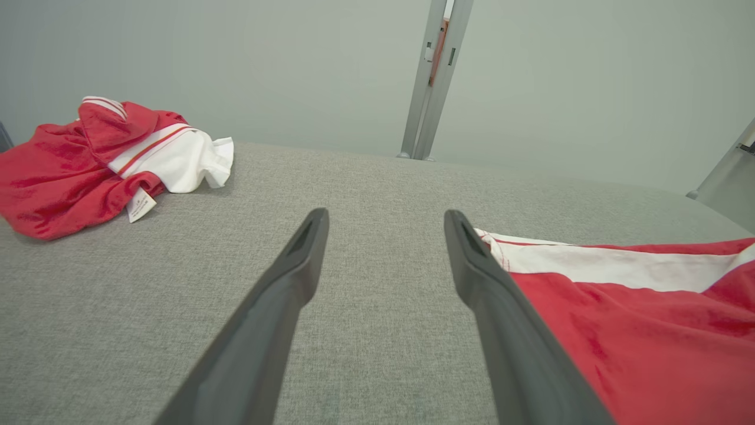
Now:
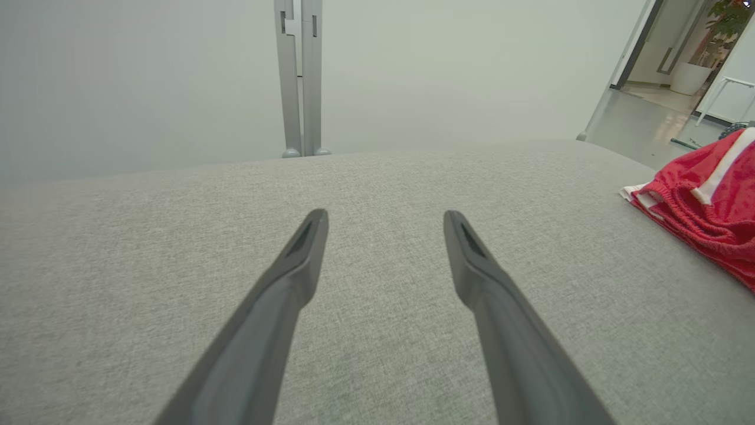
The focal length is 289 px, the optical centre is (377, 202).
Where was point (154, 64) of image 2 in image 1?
[323, 70]
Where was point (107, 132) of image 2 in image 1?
[277, 115]
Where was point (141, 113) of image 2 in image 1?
[304, 105]
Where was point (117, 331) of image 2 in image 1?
[345, 240]
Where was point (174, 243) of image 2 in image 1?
[364, 200]
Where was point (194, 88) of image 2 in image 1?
[346, 93]
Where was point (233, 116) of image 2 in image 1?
[367, 118]
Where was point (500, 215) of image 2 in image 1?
[597, 238]
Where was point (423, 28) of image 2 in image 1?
[546, 67]
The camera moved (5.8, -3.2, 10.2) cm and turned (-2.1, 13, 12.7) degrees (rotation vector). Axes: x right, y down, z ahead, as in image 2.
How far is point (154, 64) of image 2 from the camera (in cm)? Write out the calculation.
In image 1: (323, 70)
Lens distortion: too large to triangulate
Depth by eye ~ 46.6 cm
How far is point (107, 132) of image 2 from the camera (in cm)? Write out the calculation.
In image 1: (277, 115)
Lens distortion: too large to triangulate
Depth by eye ~ 49.1 cm
